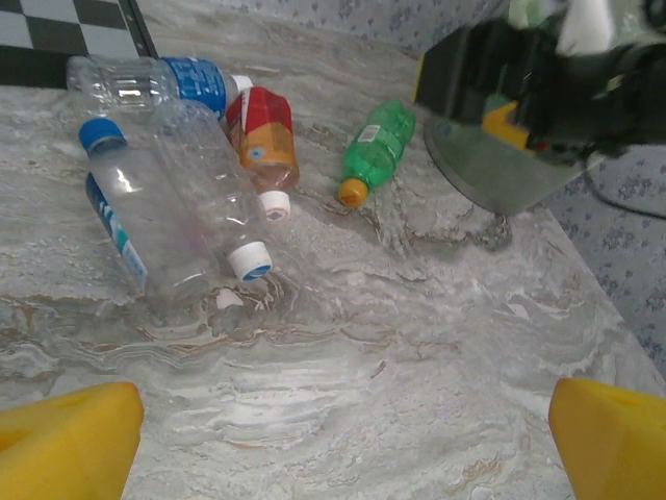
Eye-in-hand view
**The green bottle at (373,155) — how wide is it in reality (inches)?**
roughly 2.3 inches

**Could you tell me the width of the blue-labelled bottle at (149,223) (inches)?**
roughly 2.1 inches

**The blue-labelled bottle at (149,223) — real length (inches)?**
roughly 6.5 inches

**Depth comparison between the blue-labelled bottle at (149,223) and the green bottle at (373,155): which is farther?**
the green bottle

**From the camera, how far is the blue cap at (98,129) (inches)?**
roughly 12.4 inches

